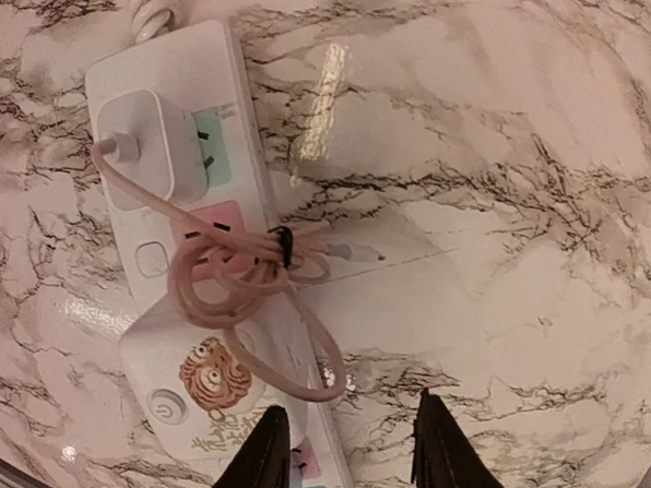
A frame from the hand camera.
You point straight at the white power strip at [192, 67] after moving 0.067 m left and 0.088 m up.
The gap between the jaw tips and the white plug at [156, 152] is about 0.104 m.
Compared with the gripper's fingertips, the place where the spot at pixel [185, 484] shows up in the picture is lower.
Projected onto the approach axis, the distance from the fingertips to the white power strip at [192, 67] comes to 0.105 m.
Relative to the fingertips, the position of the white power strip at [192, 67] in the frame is higher.
